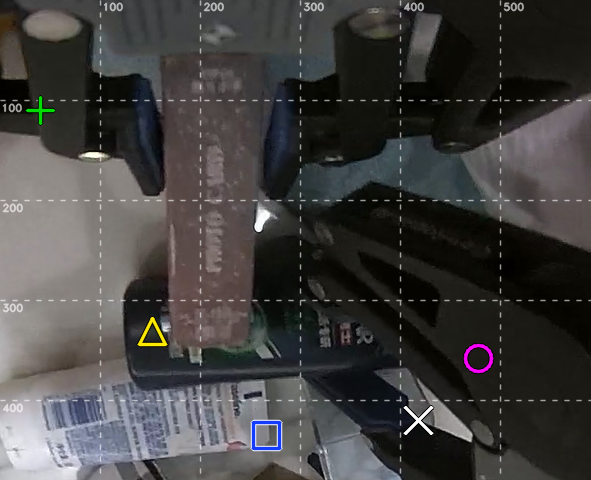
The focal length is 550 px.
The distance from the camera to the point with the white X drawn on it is 0.191 m.
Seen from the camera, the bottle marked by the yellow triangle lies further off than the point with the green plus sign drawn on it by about 0.095 m.
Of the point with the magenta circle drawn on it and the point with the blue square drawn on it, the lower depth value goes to the point with the magenta circle drawn on it.
